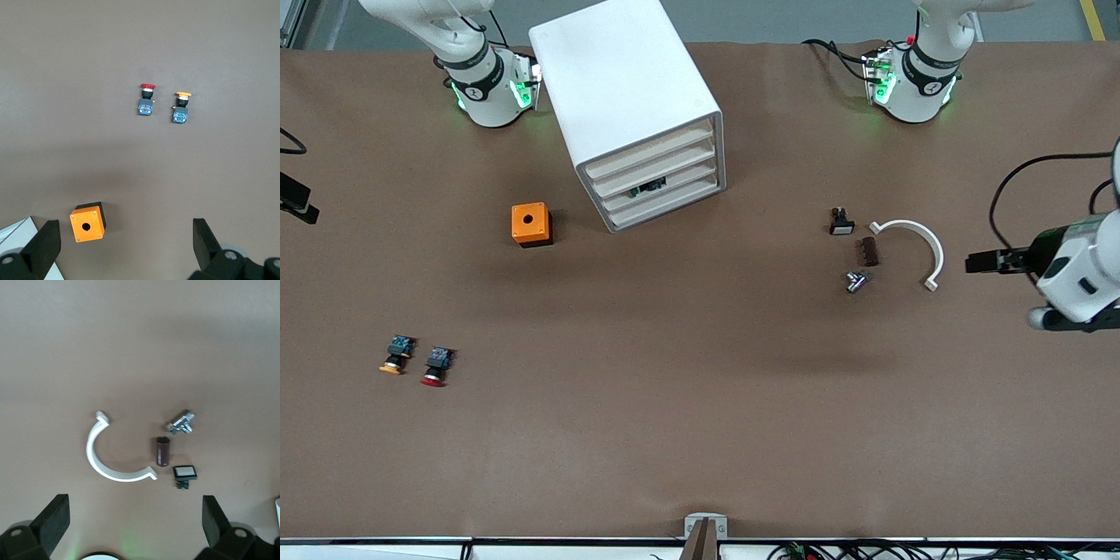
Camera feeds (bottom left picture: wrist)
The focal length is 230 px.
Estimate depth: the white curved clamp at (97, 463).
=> 49.3 centimeters
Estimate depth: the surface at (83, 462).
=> 50.5 centimeters
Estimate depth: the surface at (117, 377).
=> 42.7 centimeters
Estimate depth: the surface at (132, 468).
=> 52.0 centimeters
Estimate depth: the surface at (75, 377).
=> 42.3 centimeters
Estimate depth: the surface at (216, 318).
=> 39.2 centimeters
